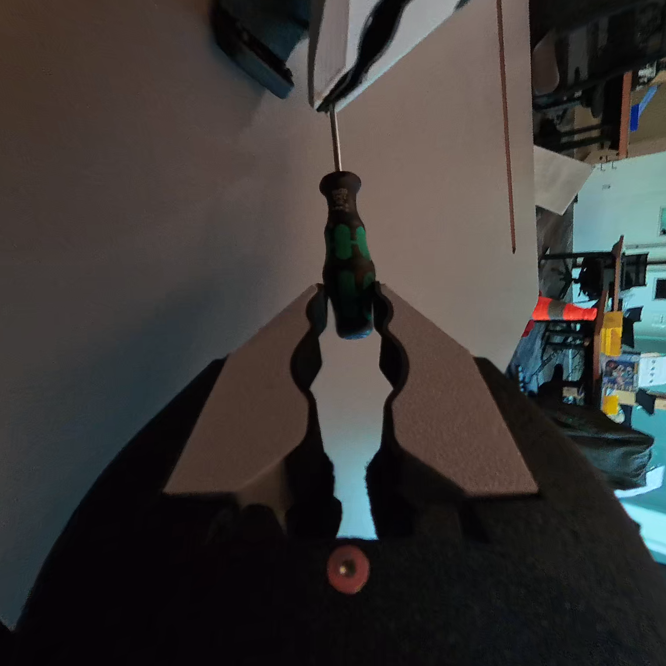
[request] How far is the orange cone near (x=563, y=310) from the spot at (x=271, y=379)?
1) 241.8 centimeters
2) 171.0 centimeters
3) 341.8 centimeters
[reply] 2
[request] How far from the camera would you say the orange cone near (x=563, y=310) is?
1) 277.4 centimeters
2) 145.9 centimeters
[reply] 2
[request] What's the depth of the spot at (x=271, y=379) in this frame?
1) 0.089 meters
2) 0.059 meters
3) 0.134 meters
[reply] 1
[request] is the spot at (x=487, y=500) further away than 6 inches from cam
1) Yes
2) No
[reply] 2
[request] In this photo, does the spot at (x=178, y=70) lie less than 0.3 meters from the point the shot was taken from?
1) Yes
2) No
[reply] 1
